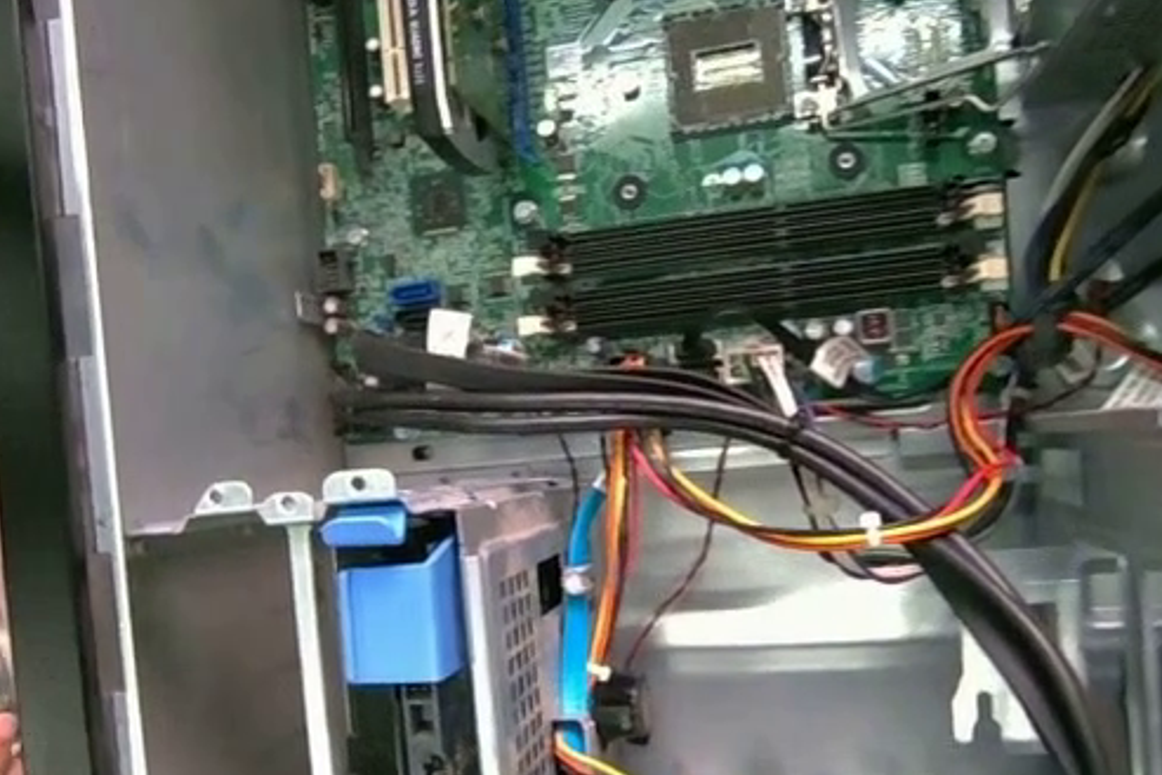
Input: With respect to the square metal processor socket seen at (x=724, y=55), what is the relative position of the motherboard seen at (x=698, y=137) along the camera's left/right, up/down and forward/back axes?
1: left by 0.9 cm, down by 2.7 cm, forward by 0.4 cm
2: left by 0.9 cm, up by 2.7 cm, forward by 0.4 cm
Output: 1
Input: Is the square metal processor socket wider than 8 cm across?
1: No
2: Yes
Output: 1
